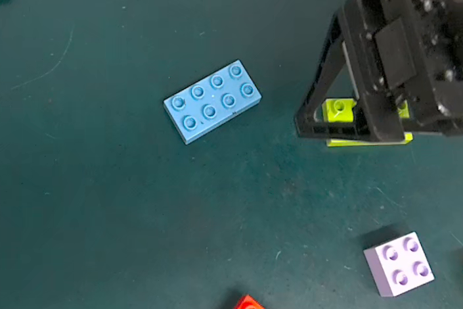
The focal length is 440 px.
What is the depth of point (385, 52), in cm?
20.3
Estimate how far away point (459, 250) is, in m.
0.316
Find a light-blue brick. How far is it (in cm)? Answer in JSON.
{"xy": [220, 95], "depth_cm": 31.2}
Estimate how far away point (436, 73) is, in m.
0.187
